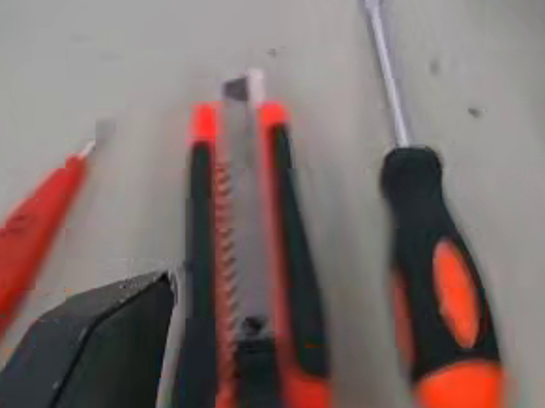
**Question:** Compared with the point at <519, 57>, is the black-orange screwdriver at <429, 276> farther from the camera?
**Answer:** No.

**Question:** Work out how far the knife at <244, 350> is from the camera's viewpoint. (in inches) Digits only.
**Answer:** 7.1

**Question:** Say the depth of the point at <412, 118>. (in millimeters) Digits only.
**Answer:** 253

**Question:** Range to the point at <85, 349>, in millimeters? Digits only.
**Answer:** 75

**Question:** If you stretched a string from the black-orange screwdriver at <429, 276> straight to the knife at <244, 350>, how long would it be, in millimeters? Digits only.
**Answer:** 55

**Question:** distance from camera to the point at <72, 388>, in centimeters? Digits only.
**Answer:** 7.1

